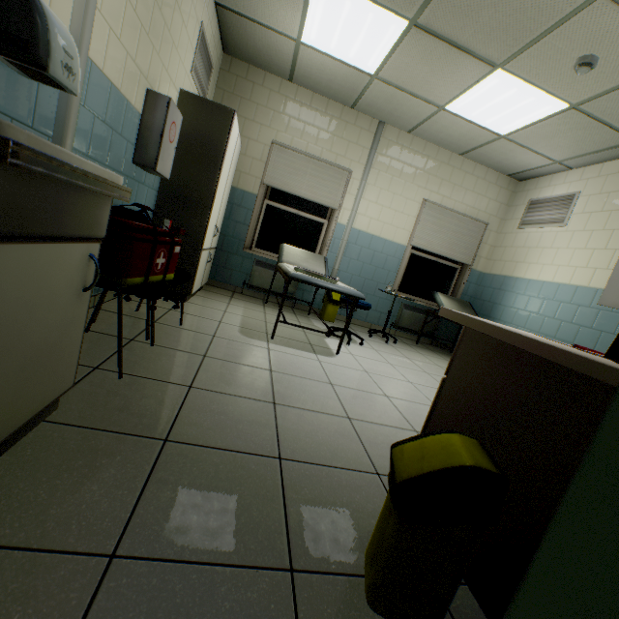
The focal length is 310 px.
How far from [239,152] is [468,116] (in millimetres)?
3118

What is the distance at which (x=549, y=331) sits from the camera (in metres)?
4.31

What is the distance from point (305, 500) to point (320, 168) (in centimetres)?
478

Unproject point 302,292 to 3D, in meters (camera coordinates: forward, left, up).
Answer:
(5.36, 0.13, 0.29)

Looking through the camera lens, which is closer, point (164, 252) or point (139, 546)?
point (139, 546)

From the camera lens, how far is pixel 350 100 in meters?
4.59

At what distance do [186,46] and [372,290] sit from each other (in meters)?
4.11

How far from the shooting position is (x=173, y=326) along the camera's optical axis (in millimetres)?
2680

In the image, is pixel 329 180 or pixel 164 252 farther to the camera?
pixel 329 180

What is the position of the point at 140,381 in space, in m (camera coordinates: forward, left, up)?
(1.69, 0.92, -0.39)

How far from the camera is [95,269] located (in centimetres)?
121

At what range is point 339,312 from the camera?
5.54 m

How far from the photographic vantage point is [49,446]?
1.10 m

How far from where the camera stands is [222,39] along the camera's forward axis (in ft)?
13.4

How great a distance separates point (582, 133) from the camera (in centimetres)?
375

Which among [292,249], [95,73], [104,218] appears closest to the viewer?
[104,218]

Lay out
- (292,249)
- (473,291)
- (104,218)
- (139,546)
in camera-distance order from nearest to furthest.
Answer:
(139,546), (104,218), (292,249), (473,291)

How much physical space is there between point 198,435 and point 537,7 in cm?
388

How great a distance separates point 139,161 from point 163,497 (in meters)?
2.59

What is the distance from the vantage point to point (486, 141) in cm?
458

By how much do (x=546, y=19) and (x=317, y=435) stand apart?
3.67 m

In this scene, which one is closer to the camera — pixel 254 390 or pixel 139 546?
pixel 139 546

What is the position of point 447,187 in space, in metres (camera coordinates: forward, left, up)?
(5.38, -2.39, 2.12)
